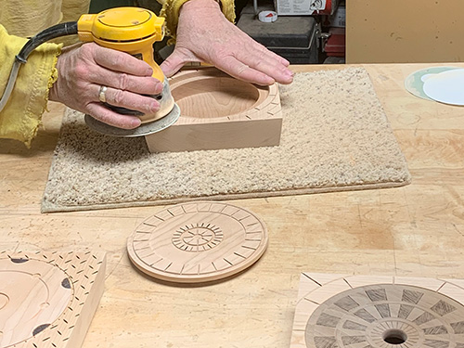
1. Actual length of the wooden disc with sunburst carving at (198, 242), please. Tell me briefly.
Around 0.18 meters long.
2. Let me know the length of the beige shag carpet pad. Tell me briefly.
Probably 0.52 meters.
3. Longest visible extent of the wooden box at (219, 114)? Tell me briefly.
around 0.21 meters
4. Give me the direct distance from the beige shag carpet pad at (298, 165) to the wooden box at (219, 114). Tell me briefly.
About 0.20 meters, straight-line.
